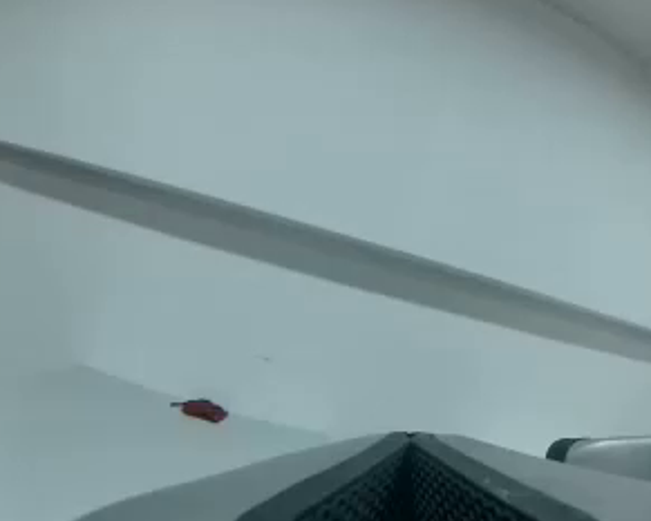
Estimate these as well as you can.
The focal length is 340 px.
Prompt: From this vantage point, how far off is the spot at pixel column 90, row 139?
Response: 101.1 cm

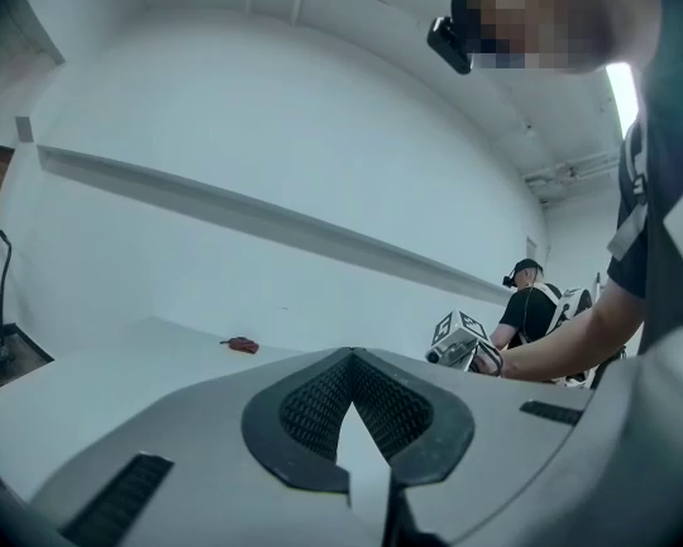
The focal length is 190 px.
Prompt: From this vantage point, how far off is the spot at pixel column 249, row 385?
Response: 6.7 cm

